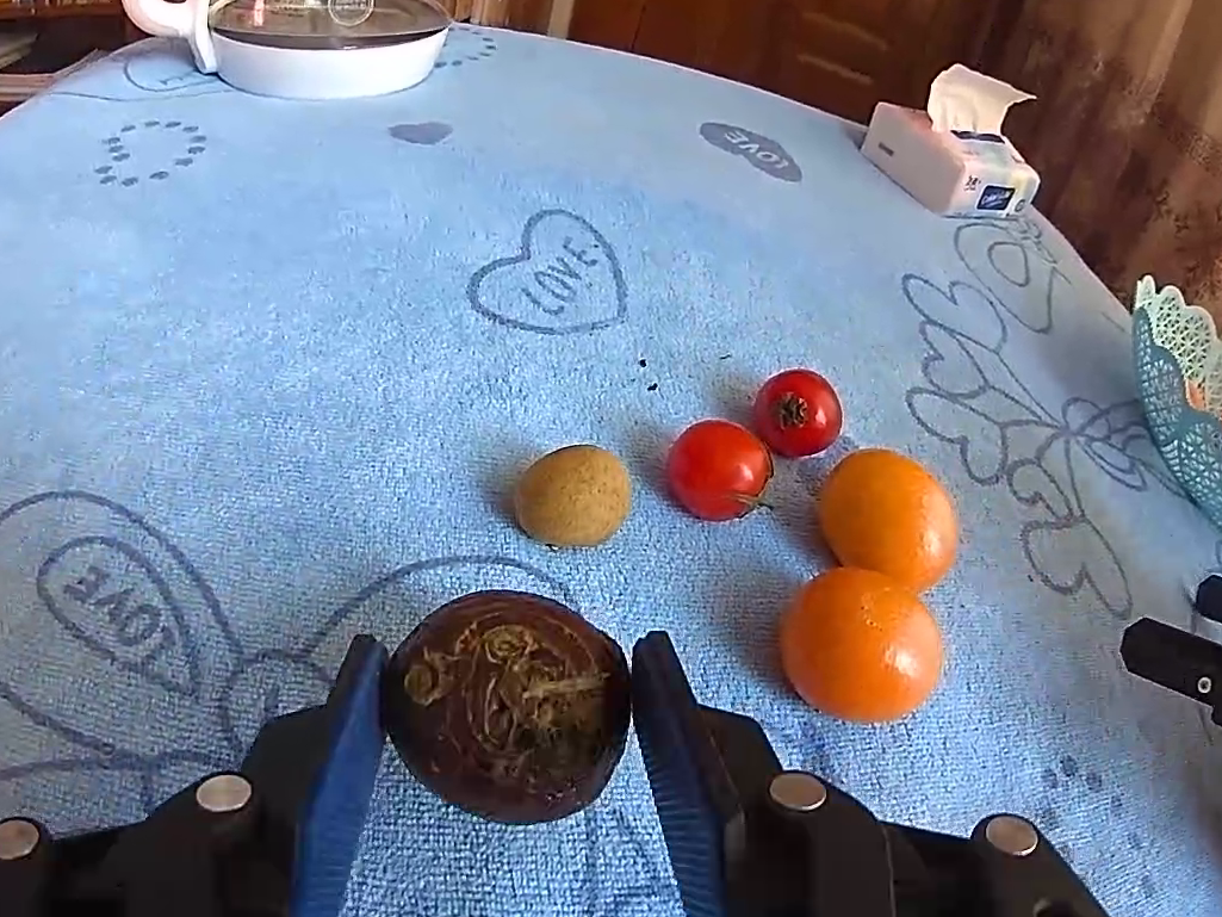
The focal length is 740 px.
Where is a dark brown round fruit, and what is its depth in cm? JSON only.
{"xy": [507, 698], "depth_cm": 10.6}
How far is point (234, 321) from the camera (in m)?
0.218
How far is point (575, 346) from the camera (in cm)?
24.3
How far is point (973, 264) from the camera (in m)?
0.375
